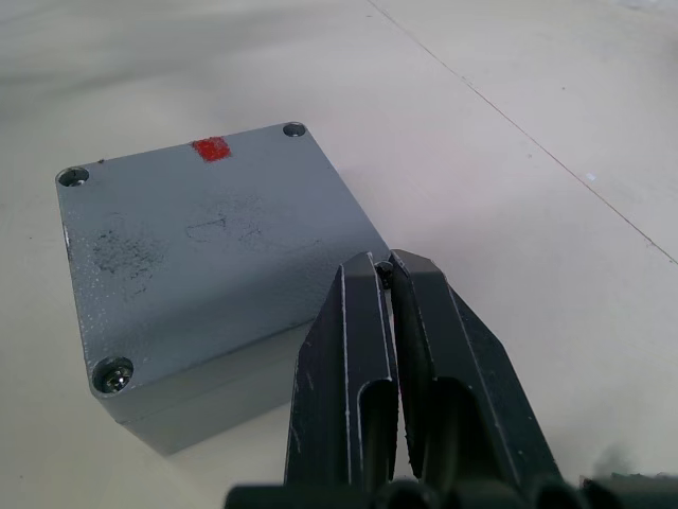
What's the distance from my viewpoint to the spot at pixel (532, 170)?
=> Approximately 22.3 centimeters.
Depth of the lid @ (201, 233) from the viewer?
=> It's 11.0 centimeters away.
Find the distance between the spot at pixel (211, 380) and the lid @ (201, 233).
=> It's about 3.8 centimeters.
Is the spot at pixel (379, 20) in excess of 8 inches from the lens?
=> yes
